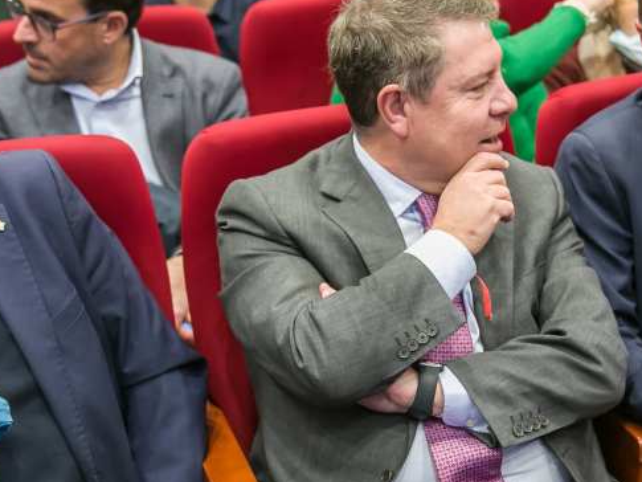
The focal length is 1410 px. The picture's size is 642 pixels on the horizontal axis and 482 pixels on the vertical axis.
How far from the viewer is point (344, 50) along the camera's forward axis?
1858 mm

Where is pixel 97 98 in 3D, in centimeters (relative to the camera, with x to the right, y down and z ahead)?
(-45, -28, 286)

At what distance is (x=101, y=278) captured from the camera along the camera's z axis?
6.33ft

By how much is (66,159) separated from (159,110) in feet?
2.85

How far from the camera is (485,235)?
1749mm

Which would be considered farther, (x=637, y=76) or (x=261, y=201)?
(x=637, y=76)

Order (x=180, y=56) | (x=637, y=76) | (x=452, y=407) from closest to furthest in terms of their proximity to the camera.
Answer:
(x=452, y=407)
(x=637, y=76)
(x=180, y=56)

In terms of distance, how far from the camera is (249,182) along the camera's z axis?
74.8 inches

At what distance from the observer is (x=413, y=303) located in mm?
1712

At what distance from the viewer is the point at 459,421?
5.78ft

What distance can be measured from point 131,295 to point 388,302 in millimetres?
412

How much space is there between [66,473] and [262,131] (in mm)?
552

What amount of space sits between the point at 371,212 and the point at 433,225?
12cm

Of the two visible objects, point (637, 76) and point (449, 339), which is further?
point (637, 76)

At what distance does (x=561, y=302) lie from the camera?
72.6 inches

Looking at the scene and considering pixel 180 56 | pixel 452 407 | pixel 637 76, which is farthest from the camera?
pixel 180 56

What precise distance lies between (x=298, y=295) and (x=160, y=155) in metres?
1.18

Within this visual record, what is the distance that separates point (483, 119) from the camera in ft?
6.00

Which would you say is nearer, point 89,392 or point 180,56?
point 89,392

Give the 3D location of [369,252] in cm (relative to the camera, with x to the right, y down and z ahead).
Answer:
(6, 1, 183)

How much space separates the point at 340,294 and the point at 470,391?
203 millimetres

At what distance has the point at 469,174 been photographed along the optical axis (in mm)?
1796

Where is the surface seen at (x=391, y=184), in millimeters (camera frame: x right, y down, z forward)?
(94, -75, 1879)
